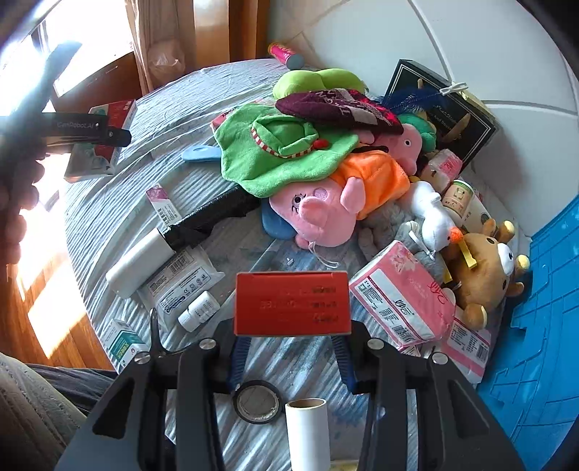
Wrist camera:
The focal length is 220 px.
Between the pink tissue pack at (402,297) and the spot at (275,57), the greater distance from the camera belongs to the spot at (275,57).
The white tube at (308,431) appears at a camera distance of 18.0 cm.
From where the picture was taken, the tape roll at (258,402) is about 22.1 cm away.
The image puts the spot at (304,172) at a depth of 27.0 cm.
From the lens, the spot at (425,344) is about 25.5 cm away.
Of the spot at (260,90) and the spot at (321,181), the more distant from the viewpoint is the spot at (260,90).
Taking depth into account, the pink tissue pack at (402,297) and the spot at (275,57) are 86.4 cm apart.
